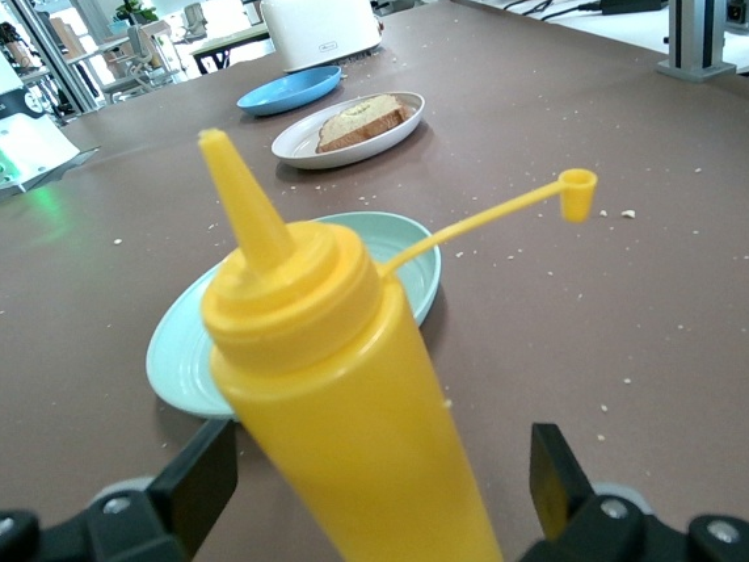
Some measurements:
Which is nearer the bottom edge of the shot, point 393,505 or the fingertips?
Point 393,505 is closer to the bottom edge than the fingertips.
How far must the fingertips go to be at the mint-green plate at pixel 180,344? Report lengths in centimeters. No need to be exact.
Around 23 cm to the mint-green plate at pixel 180,344.
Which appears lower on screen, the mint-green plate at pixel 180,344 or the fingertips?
The fingertips are lower in the frame.
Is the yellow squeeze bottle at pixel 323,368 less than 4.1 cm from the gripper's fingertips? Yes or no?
No.
